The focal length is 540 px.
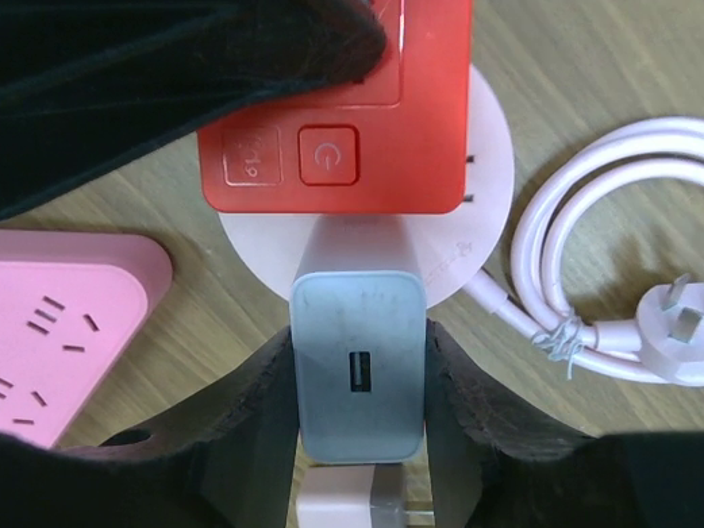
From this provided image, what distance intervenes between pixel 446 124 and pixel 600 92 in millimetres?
104

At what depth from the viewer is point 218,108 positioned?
0.317 feet

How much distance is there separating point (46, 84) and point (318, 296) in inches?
2.80

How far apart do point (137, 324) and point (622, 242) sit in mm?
185

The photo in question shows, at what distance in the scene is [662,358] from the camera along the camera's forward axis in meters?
0.178

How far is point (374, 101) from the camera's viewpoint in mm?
114

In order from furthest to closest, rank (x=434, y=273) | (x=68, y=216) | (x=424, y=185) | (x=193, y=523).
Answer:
(x=68, y=216) > (x=434, y=273) > (x=424, y=185) > (x=193, y=523)

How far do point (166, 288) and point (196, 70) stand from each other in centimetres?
14.4

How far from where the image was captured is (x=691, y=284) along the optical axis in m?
0.198

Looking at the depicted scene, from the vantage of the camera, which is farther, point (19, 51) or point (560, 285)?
point (560, 285)

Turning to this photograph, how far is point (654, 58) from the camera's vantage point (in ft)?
0.590

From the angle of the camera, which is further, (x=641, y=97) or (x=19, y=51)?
(x=641, y=97)

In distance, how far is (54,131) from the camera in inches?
3.33

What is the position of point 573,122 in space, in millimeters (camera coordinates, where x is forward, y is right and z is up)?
(189, 81, 52)

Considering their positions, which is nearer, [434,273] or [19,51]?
[19,51]

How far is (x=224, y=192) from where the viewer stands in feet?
0.401

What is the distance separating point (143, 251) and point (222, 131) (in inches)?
4.16

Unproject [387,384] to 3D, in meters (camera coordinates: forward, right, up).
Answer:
(0.129, 0.009, -0.029)

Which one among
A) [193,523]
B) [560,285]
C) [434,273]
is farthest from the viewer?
[560,285]

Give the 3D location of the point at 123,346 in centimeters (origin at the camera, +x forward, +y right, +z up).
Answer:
(20.4, -8.5, -3.1)

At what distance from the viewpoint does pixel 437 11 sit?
0.107 meters

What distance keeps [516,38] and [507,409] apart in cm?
14.7

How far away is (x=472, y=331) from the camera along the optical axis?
0.216 metres
